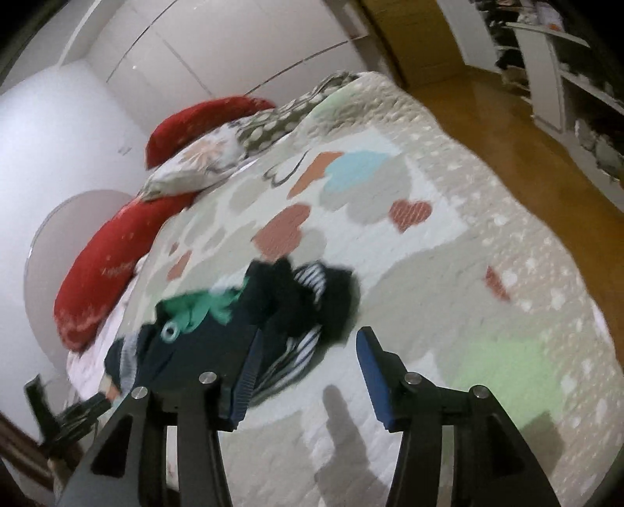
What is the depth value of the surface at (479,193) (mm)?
Its depth is about 188 millimetres.
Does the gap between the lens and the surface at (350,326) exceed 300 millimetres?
no
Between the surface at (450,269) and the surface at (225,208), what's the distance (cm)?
About 46.7 centimetres, straight-line.
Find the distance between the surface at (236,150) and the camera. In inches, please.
Looks like 28.8 inches.
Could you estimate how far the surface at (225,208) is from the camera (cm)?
The camera is 50.0 centimetres from the surface at (225,208).
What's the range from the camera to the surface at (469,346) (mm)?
Somewhere near 123 millimetres.
